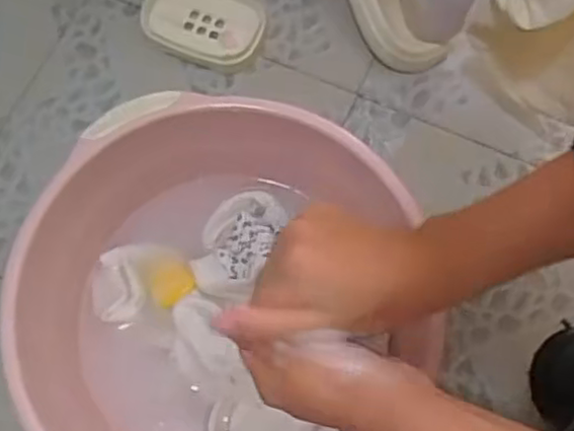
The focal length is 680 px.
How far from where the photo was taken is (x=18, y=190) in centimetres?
63.8

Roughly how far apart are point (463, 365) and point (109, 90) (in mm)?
421

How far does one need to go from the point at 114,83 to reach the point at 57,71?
58 mm

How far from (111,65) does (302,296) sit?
1.363ft

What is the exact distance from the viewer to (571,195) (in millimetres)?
343

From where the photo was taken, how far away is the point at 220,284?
1.803ft

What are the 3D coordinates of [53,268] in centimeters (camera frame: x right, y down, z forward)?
(-19.7, 4.4, 57.7)

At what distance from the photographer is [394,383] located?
342 mm

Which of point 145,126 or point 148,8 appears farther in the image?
point 148,8

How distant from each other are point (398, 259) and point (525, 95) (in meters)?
0.307

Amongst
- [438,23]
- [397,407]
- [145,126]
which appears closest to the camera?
[397,407]

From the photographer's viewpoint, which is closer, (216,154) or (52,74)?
(216,154)

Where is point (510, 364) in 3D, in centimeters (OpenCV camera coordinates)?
(19.6, 13.0, 59.6)

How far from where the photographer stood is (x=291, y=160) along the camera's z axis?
1.856 ft

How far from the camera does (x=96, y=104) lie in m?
0.664

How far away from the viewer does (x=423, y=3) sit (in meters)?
0.630

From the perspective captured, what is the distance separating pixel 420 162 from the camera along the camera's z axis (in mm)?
638

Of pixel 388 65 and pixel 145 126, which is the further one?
pixel 388 65

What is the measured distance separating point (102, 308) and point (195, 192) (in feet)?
0.414

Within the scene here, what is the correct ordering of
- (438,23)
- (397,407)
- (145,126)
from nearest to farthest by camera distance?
(397,407) < (145,126) < (438,23)

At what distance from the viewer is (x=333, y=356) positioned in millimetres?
355

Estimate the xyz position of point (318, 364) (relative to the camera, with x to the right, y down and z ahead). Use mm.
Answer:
(16, 77, 355)

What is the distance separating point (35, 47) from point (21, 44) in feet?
0.048
